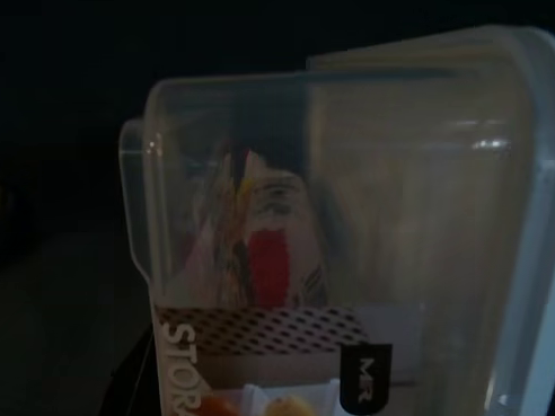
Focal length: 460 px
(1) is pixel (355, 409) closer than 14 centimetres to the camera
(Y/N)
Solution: Y
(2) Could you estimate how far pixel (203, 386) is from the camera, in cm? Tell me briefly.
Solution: About 6.6 centimetres.
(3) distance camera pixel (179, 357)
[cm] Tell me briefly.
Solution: Roughly 6.6 centimetres from the viewpoint.
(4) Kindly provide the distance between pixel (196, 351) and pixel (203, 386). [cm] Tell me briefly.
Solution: Just about 0.5 centimetres.
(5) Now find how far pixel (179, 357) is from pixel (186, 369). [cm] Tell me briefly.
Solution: Somewhere around 0.2 centimetres.
